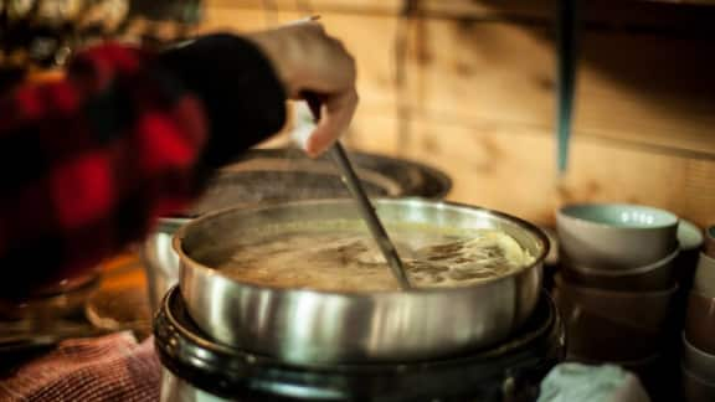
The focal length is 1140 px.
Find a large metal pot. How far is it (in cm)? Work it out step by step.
Location: (353, 310)
Edge pixels: (181, 284), (535, 295)
Size in pixels = √((535 − 181)² + (295 − 284)²) = 354 px
Real size ≈ 28.6 cm
Distance = focal length × real size / size in pixels = 1140 × 28.6 / 354 = 92.1 cm
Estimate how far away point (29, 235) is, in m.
0.808
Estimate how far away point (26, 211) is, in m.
0.806
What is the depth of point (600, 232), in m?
1.211
